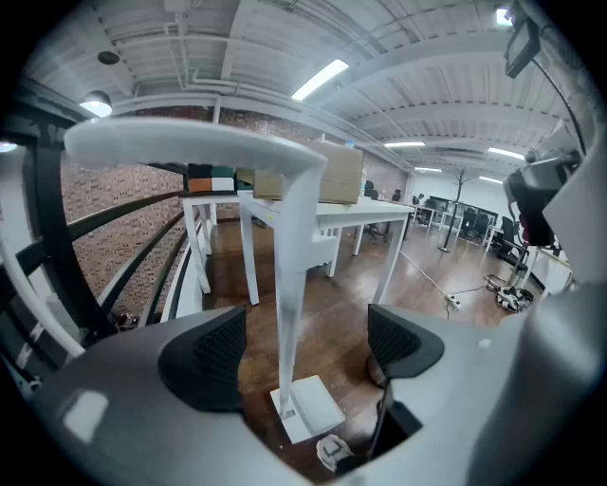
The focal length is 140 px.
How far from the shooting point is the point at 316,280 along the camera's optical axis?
1.398 m

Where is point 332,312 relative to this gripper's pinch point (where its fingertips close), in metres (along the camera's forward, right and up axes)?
(0.921, 0.210, -0.502)

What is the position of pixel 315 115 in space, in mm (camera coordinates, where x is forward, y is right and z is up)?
(2770, 265, 3015)

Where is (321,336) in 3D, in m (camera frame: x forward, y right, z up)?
(0.828, 0.115, -0.621)

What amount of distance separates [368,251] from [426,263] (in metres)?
1.038

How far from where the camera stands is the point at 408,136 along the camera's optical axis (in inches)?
126.79

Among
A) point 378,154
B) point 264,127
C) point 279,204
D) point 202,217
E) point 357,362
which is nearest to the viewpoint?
point 279,204

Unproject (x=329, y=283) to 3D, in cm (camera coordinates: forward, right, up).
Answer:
(137.7, 25.1, -41.9)

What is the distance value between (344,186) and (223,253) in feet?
5.554

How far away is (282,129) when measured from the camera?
9.033ft

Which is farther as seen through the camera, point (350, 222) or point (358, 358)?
point (358, 358)

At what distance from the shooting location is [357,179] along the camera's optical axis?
0.329 m

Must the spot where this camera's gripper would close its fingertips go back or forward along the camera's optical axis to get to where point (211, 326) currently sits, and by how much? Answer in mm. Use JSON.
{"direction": "back", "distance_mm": 56}

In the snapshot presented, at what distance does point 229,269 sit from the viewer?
1.340 meters

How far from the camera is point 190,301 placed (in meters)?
0.725

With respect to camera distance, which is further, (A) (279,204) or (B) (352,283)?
(B) (352,283)

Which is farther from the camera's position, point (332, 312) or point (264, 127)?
point (264, 127)

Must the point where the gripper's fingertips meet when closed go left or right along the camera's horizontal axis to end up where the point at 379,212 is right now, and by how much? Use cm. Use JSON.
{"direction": "right", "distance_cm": 28.9}

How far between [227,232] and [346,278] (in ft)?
6.696

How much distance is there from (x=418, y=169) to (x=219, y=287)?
7965mm

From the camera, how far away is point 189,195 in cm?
70.9

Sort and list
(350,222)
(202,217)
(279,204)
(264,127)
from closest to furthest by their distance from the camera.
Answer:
(279,204) → (350,222) → (202,217) → (264,127)

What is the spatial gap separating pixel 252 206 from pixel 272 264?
3.640 feet

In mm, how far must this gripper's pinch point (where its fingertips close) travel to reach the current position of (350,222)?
382

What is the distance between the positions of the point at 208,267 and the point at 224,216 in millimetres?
1835

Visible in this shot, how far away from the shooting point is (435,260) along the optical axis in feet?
6.762

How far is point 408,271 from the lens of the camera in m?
1.707
